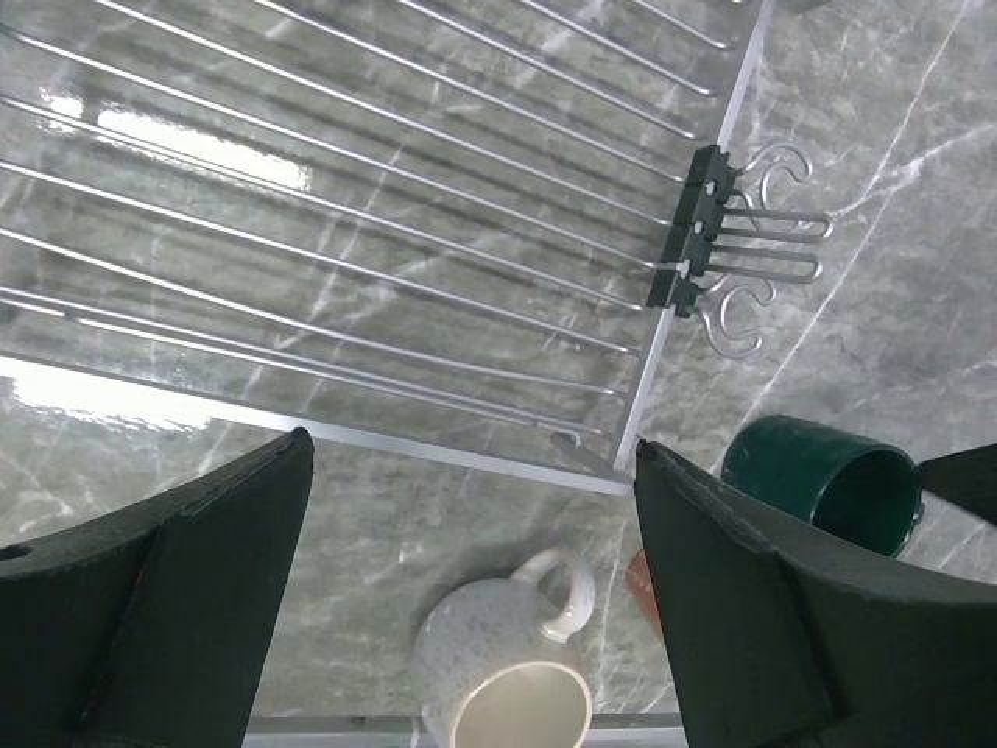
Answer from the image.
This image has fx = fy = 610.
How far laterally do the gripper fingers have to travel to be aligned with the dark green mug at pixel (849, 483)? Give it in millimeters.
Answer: 241 mm to the right
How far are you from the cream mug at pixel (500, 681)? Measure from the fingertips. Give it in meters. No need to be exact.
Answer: 0.21 m
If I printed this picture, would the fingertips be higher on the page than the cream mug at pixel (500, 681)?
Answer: yes
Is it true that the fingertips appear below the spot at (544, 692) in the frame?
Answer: no
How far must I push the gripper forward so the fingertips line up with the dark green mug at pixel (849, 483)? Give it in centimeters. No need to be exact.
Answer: 12 cm
